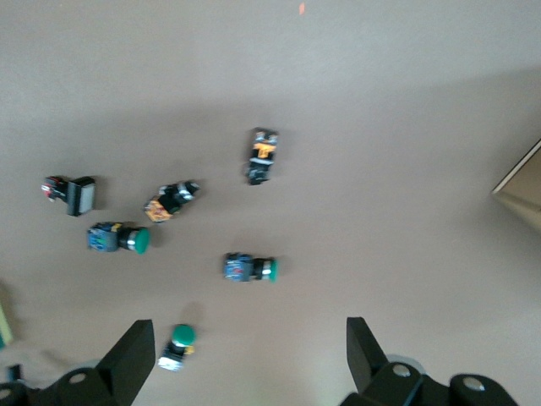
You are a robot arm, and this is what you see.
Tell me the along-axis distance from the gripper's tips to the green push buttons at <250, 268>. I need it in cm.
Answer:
Looking down the gripper's axis, the fingertips are behind the green push buttons at <250, 268> by 32.2 cm.
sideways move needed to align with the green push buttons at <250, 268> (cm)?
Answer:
Measured left/right from the fingertips, the green push buttons at <250, 268> sits 1.9 cm to the left.
